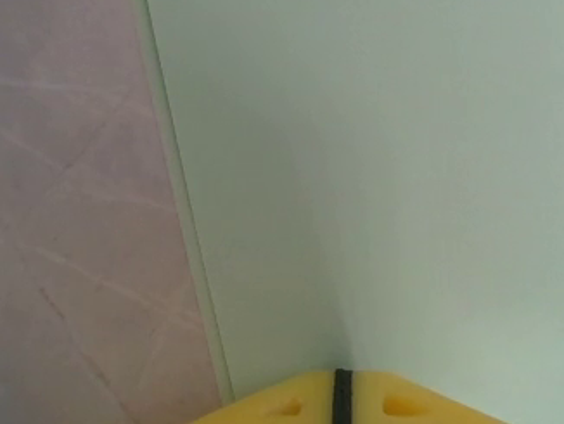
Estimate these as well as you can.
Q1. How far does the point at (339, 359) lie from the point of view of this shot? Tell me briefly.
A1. Looks like 3.7 in.

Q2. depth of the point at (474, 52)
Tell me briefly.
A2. Around 3.5 in.

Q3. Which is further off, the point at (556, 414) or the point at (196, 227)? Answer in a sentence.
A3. I'd go with the point at (556, 414).

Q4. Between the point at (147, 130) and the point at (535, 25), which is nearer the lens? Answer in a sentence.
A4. The point at (147, 130) is nearer the lens.

